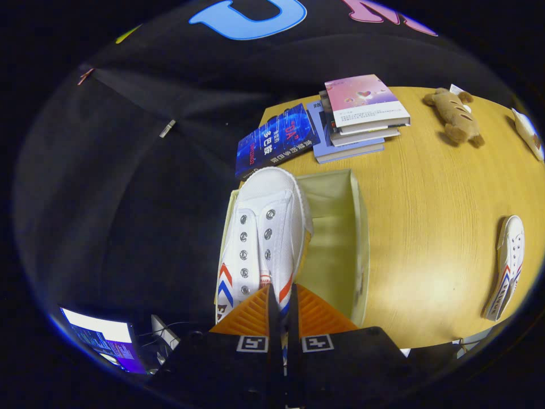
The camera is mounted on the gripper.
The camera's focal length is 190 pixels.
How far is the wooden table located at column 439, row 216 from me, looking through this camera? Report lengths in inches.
The camera is 9.7 in from the wooden table located at column 439, row 216.
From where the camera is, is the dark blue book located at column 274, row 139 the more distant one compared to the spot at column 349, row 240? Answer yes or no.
yes
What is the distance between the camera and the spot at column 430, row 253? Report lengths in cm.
Around 23.5 cm.
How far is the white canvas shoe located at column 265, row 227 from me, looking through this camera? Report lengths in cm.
Approximately 14.8 cm.
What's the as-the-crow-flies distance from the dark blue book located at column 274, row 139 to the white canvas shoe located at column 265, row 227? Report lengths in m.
It comes to 0.412 m.
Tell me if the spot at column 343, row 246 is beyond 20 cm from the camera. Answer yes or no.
yes
